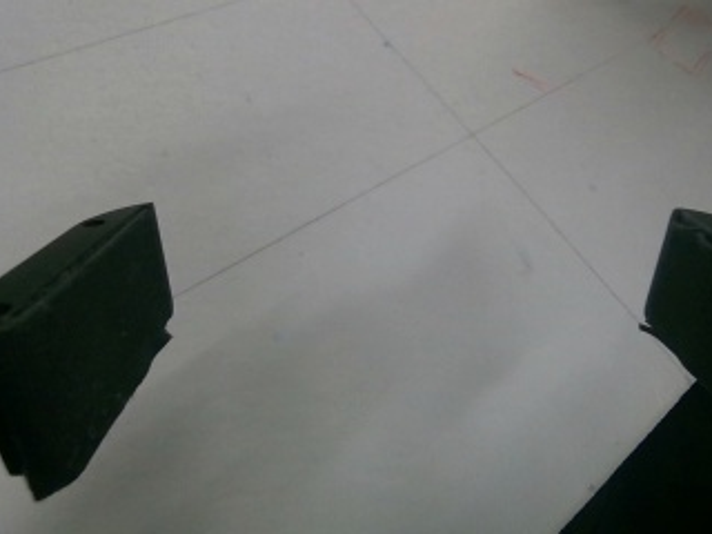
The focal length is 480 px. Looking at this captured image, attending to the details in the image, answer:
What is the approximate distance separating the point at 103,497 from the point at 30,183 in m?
0.088

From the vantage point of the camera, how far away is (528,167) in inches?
6.69

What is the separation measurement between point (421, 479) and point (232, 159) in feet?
0.356

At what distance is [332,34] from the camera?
181mm

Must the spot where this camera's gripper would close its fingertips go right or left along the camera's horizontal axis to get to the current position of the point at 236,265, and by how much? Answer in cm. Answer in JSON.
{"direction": "left", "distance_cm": 4.3}

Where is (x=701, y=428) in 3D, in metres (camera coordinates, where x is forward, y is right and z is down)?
(0.138, 0.103, 0.048)

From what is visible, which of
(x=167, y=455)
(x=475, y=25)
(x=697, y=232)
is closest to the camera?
(x=697, y=232)

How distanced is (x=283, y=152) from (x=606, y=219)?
114 millimetres

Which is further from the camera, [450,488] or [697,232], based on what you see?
[450,488]

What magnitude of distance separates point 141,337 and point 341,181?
0.092m

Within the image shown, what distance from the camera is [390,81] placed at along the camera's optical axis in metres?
0.176

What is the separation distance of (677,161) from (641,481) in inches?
4.90

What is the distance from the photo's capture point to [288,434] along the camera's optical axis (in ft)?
0.401

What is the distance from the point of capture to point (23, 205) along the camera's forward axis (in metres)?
0.137

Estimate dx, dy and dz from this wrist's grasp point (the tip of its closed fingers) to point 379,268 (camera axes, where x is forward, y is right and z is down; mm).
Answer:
(38, -3, 5)

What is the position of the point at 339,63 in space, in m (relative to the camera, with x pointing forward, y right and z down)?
(0.176, -0.006, -0.074)

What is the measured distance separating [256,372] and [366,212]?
59 millimetres

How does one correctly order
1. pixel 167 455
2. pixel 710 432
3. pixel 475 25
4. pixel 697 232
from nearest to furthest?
pixel 697 232
pixel 167 455
pixel 710 432
pixel 475 25

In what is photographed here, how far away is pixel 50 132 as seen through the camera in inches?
5.80

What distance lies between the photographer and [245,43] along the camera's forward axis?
17.3cm

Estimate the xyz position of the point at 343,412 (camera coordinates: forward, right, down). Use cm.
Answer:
(12.7, -0.3, 3.8)

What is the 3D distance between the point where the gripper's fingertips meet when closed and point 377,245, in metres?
0.041

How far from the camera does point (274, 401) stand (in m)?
0.125

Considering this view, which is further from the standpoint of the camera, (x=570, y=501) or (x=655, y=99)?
(x=655, y=99)

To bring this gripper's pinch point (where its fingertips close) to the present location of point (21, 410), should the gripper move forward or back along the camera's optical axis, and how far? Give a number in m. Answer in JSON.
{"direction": "back", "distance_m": 0.050}

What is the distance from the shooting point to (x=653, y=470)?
0.131 meters

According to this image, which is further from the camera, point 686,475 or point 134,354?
point 686,475
